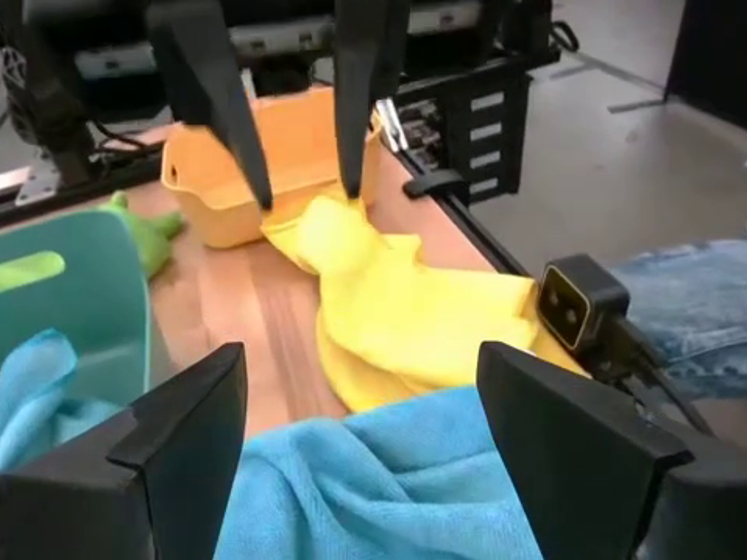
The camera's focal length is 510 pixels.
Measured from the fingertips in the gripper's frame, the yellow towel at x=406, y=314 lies 4.8 centimeters right, 7.5 centimeters down and 20.9 centimeters forward.
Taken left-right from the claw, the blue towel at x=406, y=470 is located 3.5 centimeters right.
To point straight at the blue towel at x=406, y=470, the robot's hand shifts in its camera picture down.
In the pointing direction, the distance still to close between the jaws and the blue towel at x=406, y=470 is 11.3 centimeters.
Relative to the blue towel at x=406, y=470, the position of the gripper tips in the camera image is higher.
